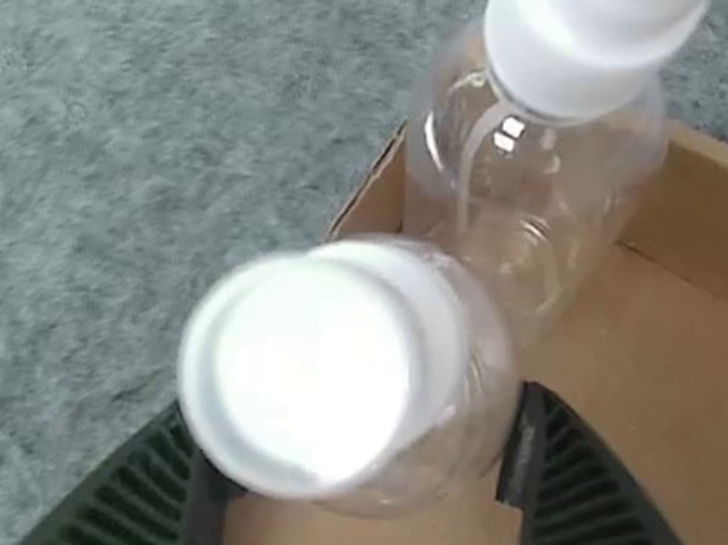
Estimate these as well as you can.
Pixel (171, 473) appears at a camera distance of 4.2 in.
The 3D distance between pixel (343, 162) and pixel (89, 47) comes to 3.7 in.
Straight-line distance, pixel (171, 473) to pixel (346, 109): 6.8 in.
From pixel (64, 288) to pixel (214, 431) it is 6.7 in.
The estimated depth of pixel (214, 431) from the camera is 3.4 in.
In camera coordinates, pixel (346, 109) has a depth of 10.2 in.
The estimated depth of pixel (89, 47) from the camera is 10.6 in.
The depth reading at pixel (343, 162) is 9.9 in.
